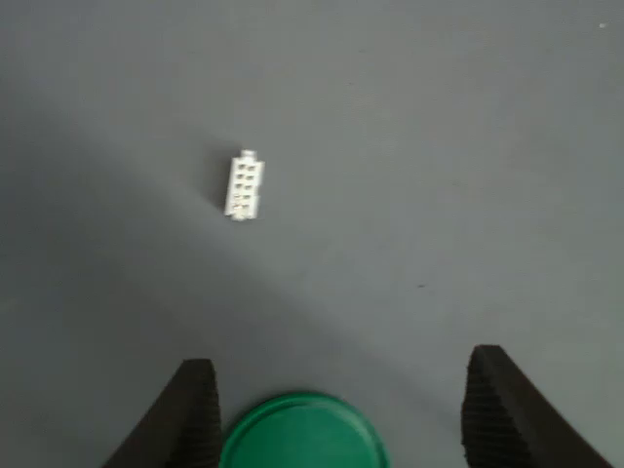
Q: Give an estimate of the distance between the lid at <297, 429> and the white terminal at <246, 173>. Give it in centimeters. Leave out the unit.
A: 13.0
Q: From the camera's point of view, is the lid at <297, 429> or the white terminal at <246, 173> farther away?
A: lid
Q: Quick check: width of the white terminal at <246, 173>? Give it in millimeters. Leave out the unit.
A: 12
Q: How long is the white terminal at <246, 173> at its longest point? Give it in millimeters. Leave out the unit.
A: 30
